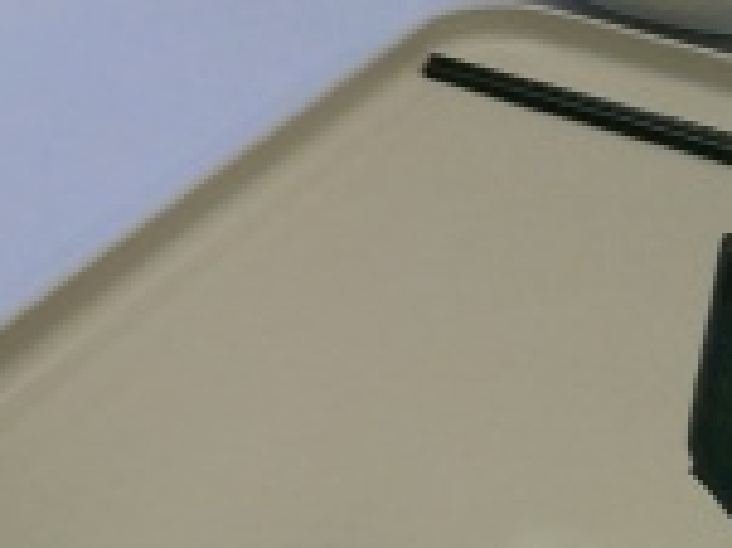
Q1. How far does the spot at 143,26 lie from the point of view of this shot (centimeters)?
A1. 38.7 cm

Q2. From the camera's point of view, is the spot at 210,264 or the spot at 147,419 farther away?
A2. the spot at 210,264

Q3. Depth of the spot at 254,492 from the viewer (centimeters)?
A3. 22.6 cm

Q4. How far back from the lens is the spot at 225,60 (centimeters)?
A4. 36.6 cm

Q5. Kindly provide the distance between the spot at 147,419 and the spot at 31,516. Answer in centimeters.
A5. 3.5 cm

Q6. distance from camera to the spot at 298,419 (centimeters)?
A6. 24.2 cm

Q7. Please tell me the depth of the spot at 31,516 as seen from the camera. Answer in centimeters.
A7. 21.7 cm

